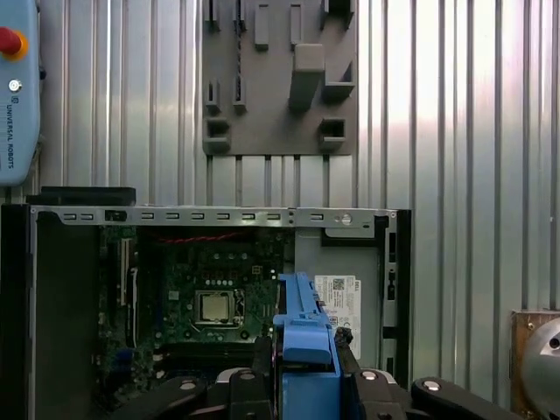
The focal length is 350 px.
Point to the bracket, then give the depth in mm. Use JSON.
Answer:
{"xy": [306, 340], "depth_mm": 128}

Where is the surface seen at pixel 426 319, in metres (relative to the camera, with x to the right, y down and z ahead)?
(0.201, 0.146, 0.473)

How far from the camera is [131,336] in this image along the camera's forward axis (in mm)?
387

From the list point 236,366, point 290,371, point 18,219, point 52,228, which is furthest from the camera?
point 236,366

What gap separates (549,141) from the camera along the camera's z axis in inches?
18.66

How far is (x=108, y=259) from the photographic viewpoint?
0.452 meters

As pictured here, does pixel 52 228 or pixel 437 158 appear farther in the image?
pixel 437 158

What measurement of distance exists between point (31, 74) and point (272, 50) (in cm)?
30.5

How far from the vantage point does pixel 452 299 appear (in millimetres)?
473

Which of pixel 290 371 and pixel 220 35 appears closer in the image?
pixel 290 371

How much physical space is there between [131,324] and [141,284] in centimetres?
4.4

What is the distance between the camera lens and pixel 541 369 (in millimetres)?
436

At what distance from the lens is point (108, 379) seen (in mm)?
448

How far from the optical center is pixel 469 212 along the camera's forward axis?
473 millimetres

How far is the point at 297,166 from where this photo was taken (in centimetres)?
47.7

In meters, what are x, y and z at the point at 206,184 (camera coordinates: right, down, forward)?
(-0.100, -0.040, 0.470)

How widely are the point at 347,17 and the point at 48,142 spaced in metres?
0.439

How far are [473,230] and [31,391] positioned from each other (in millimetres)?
534
